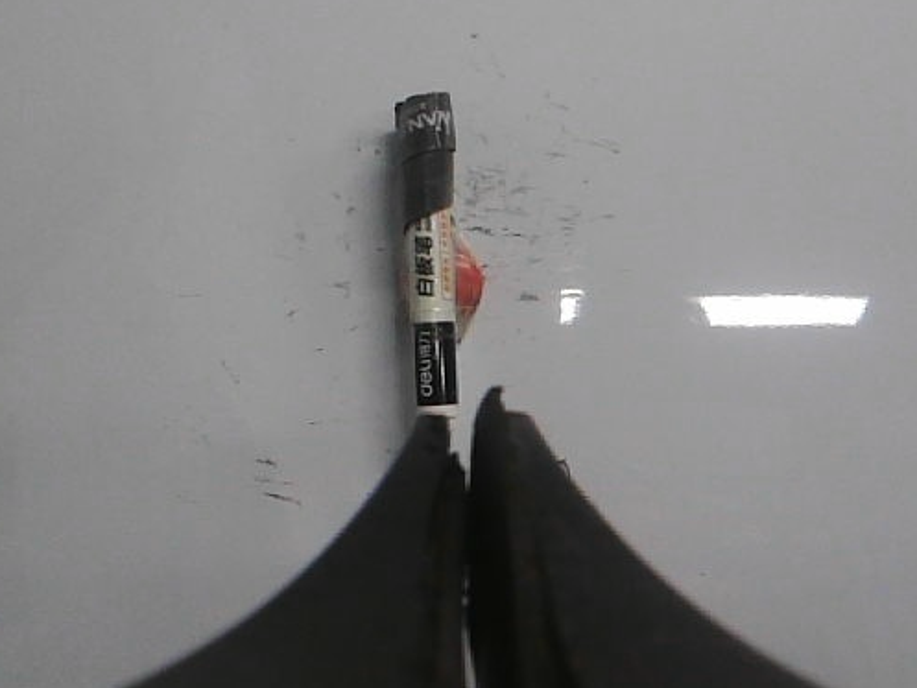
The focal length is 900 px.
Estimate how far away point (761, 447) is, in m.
0.325
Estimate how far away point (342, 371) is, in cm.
32.9
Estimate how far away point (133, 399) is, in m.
0.329
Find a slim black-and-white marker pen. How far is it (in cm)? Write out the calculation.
Position in the image: (425, 124)
Endpoints: (404, 257), (455, 253)
Apparent span = √((455 - 404)² + (257 - 253)²) = 51 px
True span ≈ 1.6 cm
Distance from the camera = focal length · true span / apparent span = 900 · 1.6 / 51 = 28.2 cm
